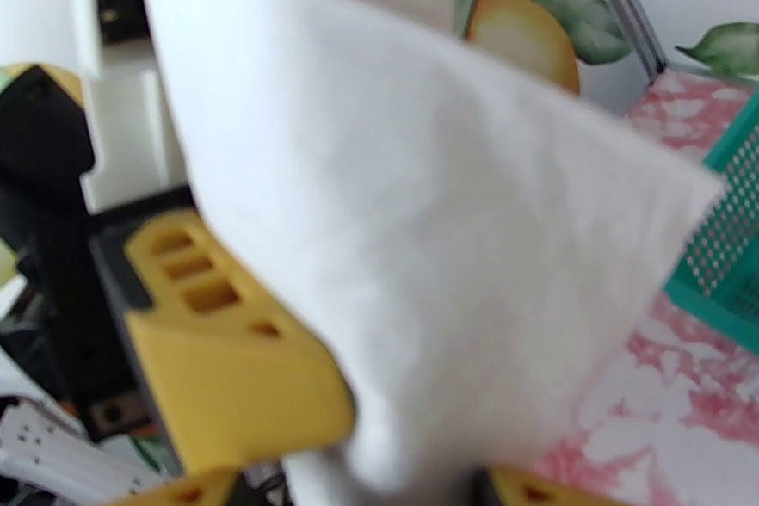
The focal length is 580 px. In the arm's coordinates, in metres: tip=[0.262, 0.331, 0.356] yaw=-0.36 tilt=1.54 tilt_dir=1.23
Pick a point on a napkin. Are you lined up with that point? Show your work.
Napkin: pixel (472, 232)
Where the gripper would land if lowered straight down: (377, 503)
Gap right in the image: about 0.038 m
Gap up in the image: about 0.008 m
Image right, in the arm's axes = (cos(yaw), sin(yaw)) = (cos(-0.36), sin(-0.36)) = (0.936, -0.352)
Image up, in the arm's axes = (-sin(yaw), cos(yaw)) = (0.352, 0.936)
Move = gap right * image right + gap up * image up = 0.038 * (0.936, -0.352) + 0.008 * (0.352, 0.936) = (0.038, -0.006) m
Goal = tip + move = (0.262, 0.331) + (0.038, -0.006) = (0.300, 0.325) m
Distance to move = sqrt(0.038^2 + (-0.006)^2) = 0.038 m
Lined up (within 0.02 m)? 0.038 >= 0.02, so no
